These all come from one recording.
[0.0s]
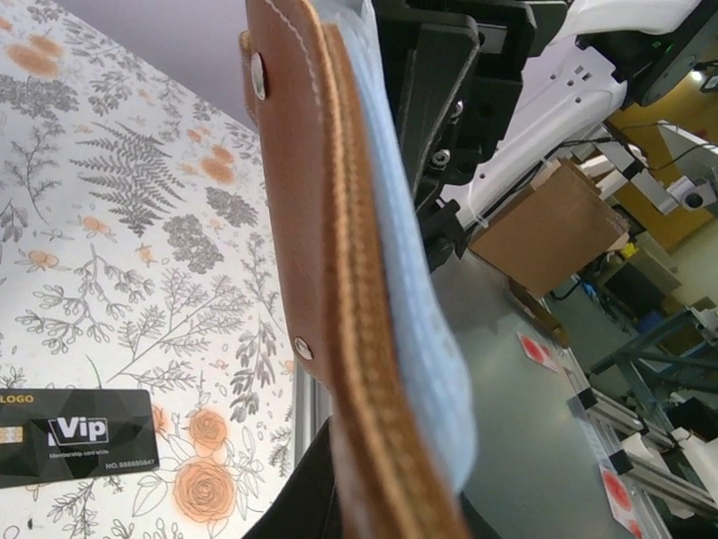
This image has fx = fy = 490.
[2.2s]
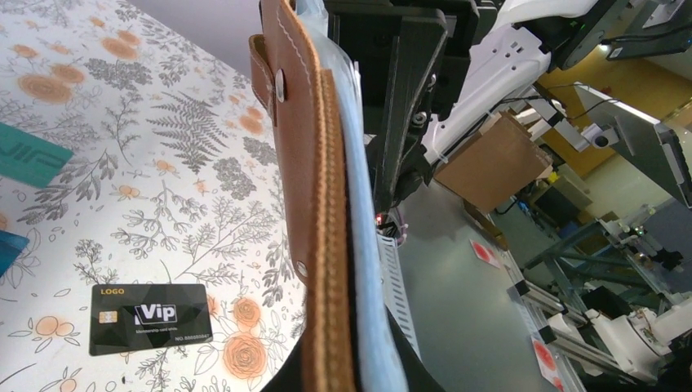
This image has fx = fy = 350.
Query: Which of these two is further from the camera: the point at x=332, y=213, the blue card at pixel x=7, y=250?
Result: blue card at pixel x=7, y=250
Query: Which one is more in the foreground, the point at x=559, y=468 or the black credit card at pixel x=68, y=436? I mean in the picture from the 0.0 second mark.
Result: black credit card at pixel x=68, y=436
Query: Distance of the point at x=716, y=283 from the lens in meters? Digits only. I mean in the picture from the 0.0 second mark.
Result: 4.741
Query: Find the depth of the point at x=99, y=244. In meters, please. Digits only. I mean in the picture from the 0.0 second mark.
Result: 0.369
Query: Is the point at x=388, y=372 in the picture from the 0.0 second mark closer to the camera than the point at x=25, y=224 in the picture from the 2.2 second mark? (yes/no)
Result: yes
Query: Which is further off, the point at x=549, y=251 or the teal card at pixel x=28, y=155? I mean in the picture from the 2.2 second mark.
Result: point at x=549, y=251
